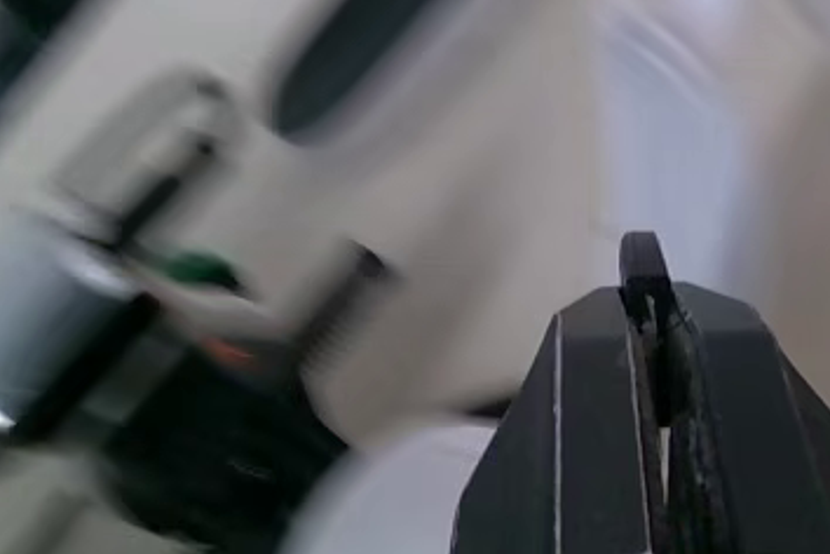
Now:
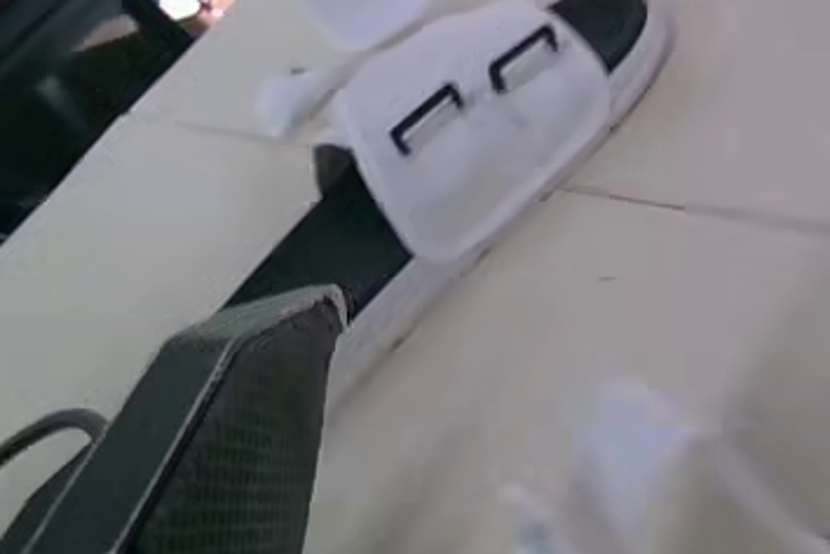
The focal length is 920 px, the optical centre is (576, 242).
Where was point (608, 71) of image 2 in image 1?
out of view
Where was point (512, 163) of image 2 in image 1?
out of view
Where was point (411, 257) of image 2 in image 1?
out of view
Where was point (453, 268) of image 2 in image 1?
out of view
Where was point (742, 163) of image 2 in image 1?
out of view
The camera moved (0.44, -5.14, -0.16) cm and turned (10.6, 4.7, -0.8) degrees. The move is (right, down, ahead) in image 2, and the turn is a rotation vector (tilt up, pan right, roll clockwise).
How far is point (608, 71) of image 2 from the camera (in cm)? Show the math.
In image 1: out of view, so can't triangulate
Estimated depth ≈ 37.7 cm
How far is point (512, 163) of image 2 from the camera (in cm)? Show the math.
In image 1: out of view, so can't triangulate
Estimated depth ≈ 36.4 cm
